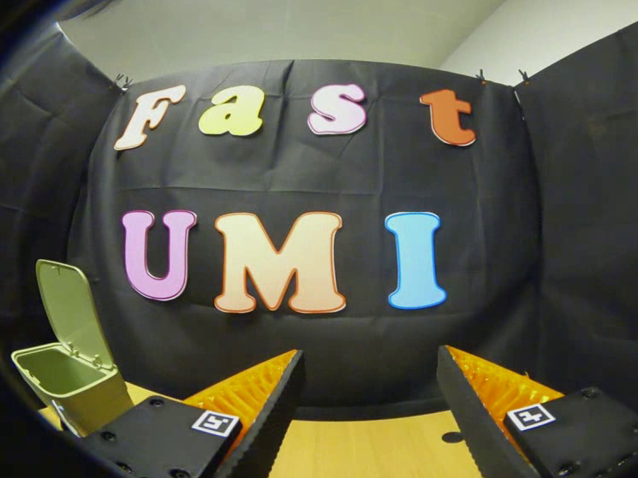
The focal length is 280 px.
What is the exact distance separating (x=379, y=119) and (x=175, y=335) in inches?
40.48

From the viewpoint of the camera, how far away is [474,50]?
5.187 ft

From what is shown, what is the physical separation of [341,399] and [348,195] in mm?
672

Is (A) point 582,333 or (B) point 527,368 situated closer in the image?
(A) point 582,333

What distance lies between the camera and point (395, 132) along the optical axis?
871 millimetres

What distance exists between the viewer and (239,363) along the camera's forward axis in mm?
698

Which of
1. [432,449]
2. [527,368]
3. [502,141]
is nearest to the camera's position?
[432,449]

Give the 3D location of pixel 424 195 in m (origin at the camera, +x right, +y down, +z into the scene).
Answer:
(0.316, -0.155, 0.805)

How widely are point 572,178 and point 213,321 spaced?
48.31 inches

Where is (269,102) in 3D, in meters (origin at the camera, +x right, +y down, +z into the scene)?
(-0.199, -0.562, 0.908)

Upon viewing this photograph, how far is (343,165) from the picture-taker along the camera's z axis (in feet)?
2.75

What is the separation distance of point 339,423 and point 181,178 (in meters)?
0.93

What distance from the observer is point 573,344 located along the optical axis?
533mm

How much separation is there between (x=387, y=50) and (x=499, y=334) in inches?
115.50

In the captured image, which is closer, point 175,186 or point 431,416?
point 431,416

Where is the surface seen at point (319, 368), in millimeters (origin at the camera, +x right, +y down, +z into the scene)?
(-11, 393, 690)

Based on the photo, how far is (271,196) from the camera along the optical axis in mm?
809

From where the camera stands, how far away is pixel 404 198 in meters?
0.80

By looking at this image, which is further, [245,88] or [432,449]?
[245,88]

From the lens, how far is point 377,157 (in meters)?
0.84

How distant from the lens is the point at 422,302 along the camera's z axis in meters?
0.72

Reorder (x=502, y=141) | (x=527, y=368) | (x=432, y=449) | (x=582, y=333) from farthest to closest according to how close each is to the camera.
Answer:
(x=502, y=141) → (x=527, y=368) → (x=582, y=333) → (x=432, y=449)

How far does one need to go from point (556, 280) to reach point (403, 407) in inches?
26.61
